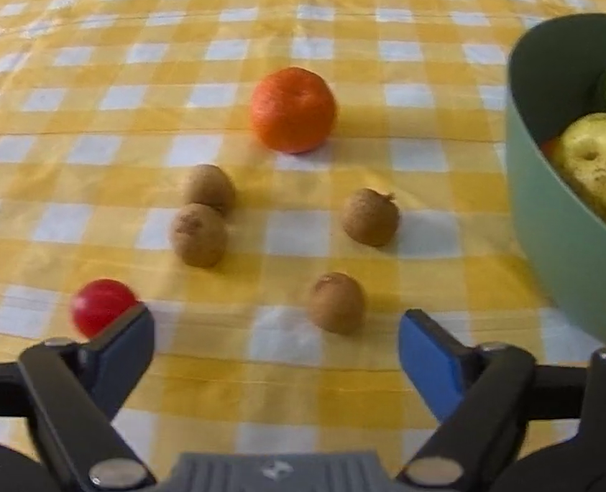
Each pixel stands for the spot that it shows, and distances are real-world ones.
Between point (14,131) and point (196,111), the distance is 13.0 cm.
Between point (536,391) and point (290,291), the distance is 16.1 cm.
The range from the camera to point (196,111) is 32.6 cm.
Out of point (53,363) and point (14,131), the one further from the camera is point (14,131).
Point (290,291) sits 24.1 cm from the camera.
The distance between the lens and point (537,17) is 39.9 cm.
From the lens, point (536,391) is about 8.8 cm away.
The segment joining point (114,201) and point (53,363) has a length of 20.8 cm.
